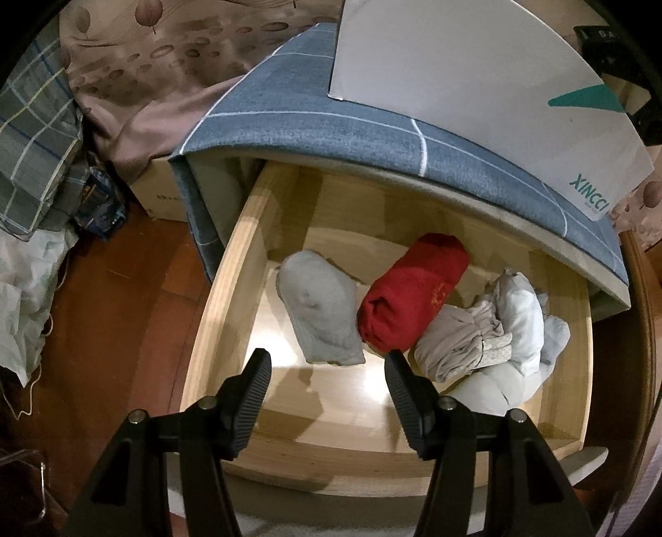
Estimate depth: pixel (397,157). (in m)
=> 0.112
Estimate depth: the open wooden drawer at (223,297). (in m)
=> 0.151
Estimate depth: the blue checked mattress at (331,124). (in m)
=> 0.112
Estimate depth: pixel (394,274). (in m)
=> 0.200
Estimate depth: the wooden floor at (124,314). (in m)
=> 0.488
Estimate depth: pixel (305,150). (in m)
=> 0.110
